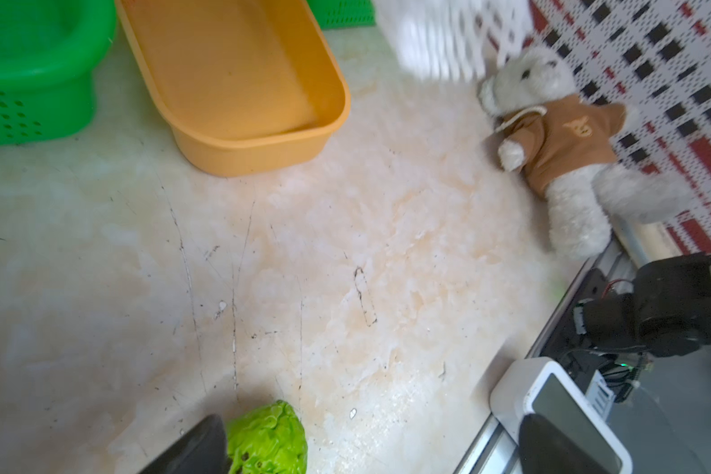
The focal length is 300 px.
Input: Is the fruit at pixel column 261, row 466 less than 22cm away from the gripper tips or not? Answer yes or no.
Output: yes
